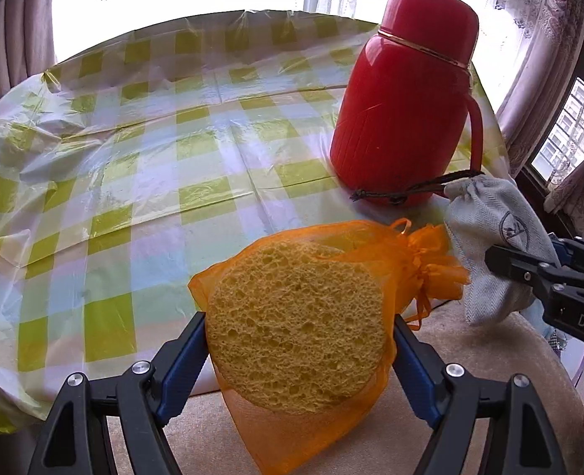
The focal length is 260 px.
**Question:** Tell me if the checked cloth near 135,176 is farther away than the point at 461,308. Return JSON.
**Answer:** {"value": true}

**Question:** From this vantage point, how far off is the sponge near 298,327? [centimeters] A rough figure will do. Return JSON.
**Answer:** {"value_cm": 10}

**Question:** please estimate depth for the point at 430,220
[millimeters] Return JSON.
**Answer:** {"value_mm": 258}

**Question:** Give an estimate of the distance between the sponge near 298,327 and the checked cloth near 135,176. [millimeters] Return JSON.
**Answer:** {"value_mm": 289}

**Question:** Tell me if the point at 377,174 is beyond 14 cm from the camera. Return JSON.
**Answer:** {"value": true}

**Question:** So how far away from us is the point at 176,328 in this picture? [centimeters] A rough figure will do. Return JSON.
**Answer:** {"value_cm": 17}

